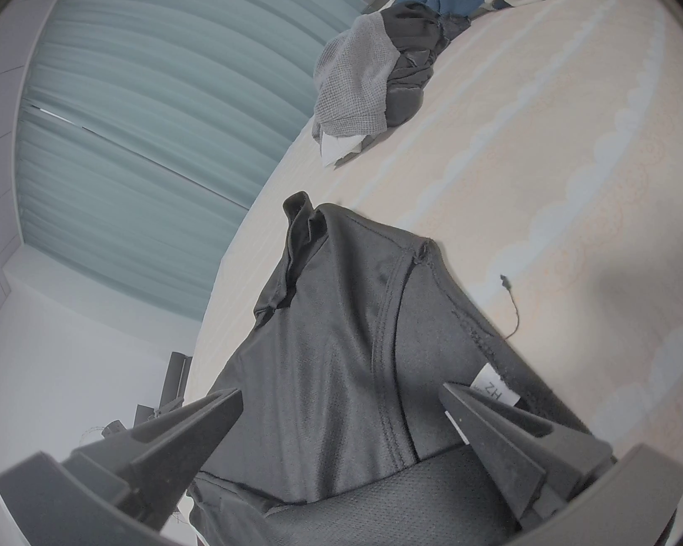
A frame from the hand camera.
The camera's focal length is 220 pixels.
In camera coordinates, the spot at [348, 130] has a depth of 22 cm.
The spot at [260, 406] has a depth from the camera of 19 cm.
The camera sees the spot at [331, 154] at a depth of 27 cm.
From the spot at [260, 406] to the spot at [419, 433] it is 18 cm.
